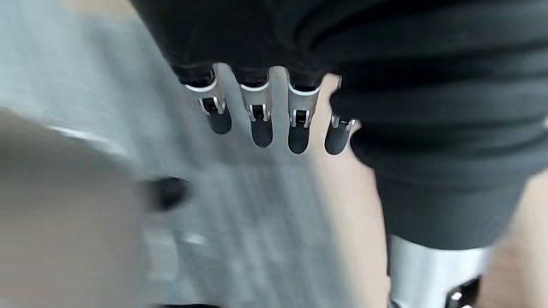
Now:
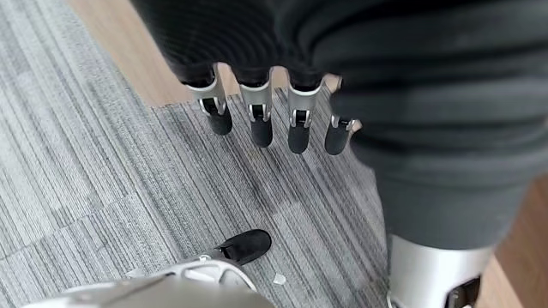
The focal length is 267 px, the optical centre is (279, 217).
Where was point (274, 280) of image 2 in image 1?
[186, 236]
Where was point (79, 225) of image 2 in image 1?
out of view
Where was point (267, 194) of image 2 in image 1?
[198, 150]
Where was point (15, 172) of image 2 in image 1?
out of view
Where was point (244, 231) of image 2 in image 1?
[163, 180]
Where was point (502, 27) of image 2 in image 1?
on the gripper
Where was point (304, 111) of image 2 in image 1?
on the gripper
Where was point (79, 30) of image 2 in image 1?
out of view
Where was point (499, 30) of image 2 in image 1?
on the gripper
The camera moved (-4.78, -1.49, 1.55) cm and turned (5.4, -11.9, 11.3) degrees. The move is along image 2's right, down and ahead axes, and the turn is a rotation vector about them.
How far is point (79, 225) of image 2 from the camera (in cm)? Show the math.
In image 1: out of view, so can't triangulate
Estimated depth ≈ 54.2 cm
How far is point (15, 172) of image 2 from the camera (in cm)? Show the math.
In image 1: out of view, so can't triangulate
Estimated depth ≈ 53.8 cm
